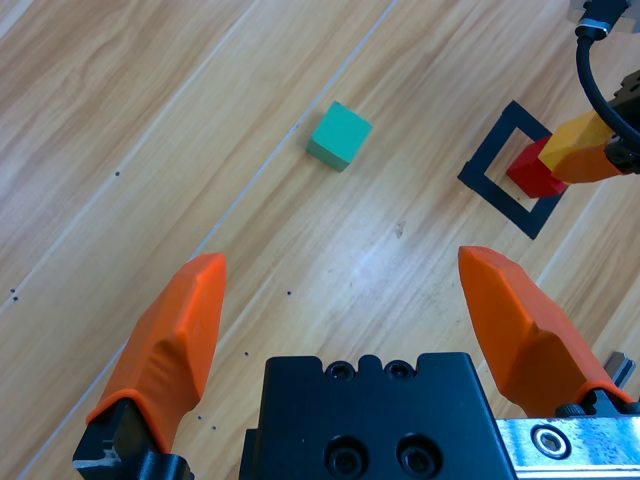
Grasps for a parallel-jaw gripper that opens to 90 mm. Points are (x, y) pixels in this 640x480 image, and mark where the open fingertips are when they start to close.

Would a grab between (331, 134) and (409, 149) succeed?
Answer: No

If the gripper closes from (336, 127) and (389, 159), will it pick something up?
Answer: No

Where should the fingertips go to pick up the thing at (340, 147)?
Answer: [[307, 124], [363, 160]]

